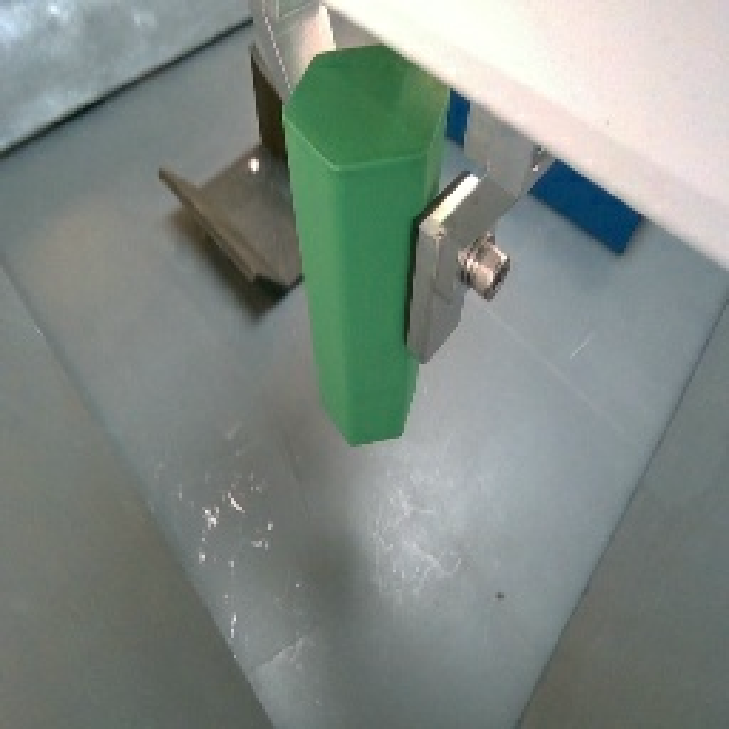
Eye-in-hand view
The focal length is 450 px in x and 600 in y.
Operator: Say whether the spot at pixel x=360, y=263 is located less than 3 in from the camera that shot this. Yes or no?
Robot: no
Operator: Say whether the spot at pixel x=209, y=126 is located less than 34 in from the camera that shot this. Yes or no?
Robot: yes
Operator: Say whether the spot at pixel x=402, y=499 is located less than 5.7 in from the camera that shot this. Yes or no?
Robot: no
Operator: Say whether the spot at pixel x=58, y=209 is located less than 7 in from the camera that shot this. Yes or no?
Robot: no
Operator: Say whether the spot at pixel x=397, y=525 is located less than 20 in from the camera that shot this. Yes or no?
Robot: yes
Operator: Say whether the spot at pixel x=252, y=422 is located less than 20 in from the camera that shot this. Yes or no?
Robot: yes
